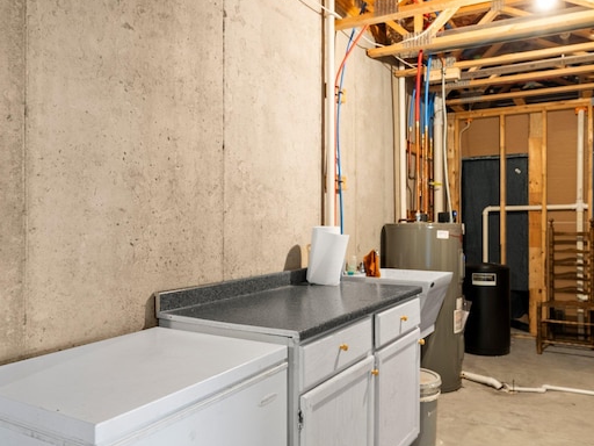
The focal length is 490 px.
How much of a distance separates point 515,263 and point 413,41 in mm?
3160

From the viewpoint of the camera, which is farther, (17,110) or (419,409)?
(419,409)

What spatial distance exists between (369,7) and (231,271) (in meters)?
2.03

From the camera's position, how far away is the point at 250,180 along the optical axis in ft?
7.51

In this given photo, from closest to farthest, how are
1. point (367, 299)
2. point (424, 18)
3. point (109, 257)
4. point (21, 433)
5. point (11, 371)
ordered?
point (21, 433) < point (11, 371) < point (109, 257) < point (367, 299) < point (424, 18)

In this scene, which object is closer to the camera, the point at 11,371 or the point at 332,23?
the point at 11,371

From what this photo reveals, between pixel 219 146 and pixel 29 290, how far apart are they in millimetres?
966

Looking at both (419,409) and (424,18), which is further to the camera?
(424,18)

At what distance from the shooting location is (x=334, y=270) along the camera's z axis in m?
2.48

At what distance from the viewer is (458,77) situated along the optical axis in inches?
155

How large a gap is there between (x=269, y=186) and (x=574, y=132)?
165 inches

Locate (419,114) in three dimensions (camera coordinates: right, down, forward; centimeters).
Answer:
(106, -94, 425)

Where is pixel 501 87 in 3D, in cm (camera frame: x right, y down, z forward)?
(217, -143, 518)

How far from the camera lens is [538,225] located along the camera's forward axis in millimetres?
5348

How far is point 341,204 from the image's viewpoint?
10.1 ft

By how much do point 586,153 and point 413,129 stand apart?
212 cm

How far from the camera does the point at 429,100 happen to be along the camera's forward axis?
4725mm

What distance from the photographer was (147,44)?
1.76 metres

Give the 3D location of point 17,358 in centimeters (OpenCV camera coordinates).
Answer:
(-77, 37, 137)

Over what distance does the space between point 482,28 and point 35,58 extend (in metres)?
2.79

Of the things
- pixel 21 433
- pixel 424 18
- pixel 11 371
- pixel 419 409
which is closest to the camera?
pixel 21 433

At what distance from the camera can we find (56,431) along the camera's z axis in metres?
0.95

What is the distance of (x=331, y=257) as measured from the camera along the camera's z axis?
247 centimetres
